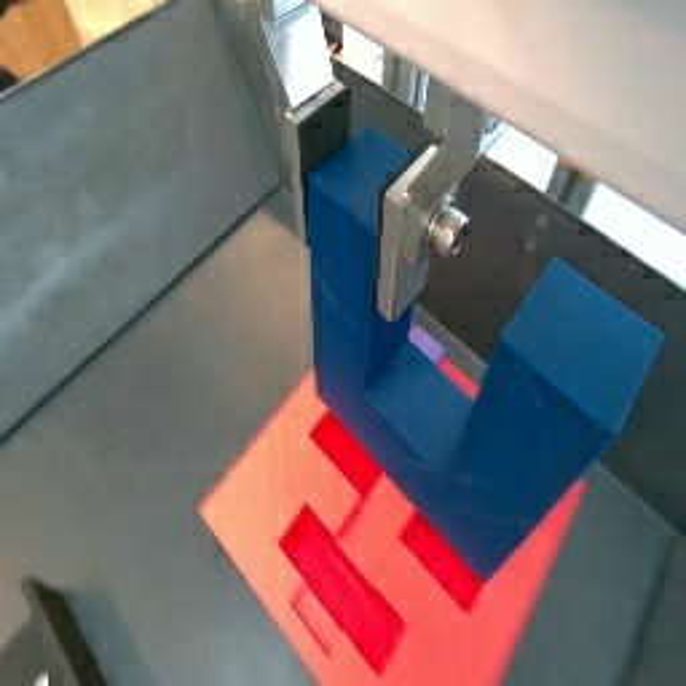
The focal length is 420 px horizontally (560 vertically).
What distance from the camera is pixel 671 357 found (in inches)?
13.30

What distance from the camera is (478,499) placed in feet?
0.477

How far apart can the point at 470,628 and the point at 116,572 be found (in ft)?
1.004

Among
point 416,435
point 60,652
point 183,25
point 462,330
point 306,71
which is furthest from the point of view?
point 183,25

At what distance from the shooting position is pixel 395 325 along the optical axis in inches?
6.42

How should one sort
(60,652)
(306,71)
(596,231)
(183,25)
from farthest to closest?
(183,25) > (596,231) > (60,652) > (306,71)

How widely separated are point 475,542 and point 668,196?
0.408ft

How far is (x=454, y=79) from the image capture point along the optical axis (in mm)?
75

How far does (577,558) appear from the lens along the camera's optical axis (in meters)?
0.376

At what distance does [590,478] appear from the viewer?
16.05 inches

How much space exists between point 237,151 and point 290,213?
92 mm

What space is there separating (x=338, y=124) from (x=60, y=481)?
0.421 metres

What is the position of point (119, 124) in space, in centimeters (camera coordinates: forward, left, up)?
(48.0, 25.1, 19.0)

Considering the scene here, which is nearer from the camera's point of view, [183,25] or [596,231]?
[596,231]

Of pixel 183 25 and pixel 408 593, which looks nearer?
pixel 408 593

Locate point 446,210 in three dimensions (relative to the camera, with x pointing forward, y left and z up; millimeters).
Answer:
(108, -29, 26)

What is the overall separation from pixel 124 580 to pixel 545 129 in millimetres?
422

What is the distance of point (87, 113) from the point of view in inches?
18.28

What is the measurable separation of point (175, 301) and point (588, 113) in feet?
1.631

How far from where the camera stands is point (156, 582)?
37.2 cm

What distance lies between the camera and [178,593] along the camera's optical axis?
0.368 meters

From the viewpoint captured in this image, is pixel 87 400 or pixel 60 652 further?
pixel 87 400

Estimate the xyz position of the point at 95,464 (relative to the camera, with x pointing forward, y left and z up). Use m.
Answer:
(0.418, 0.243, -0.093)
